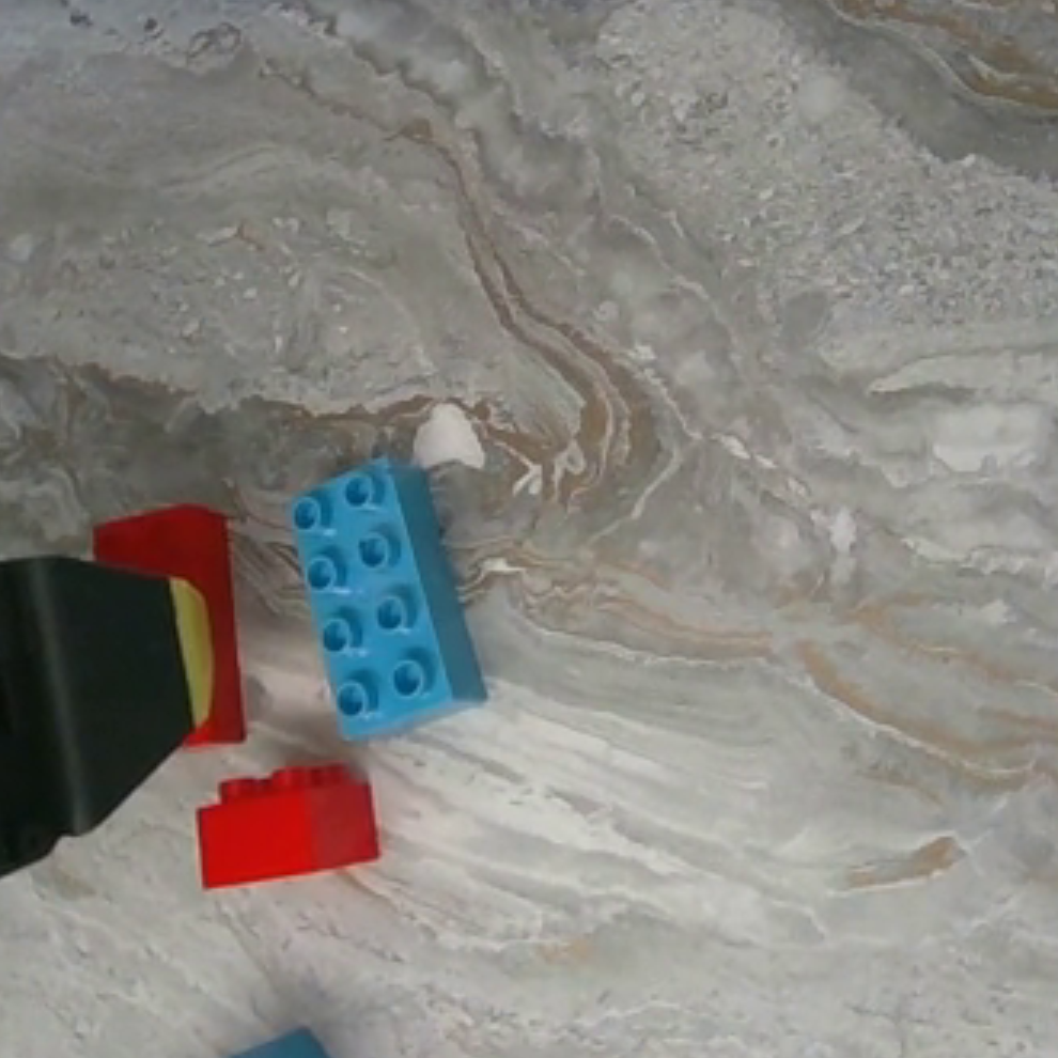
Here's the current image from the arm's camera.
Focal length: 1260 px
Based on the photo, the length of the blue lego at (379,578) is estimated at 6.5 cm.
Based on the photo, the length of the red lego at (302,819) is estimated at 4.2 cm.
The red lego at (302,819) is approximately 2.3 cm in width.
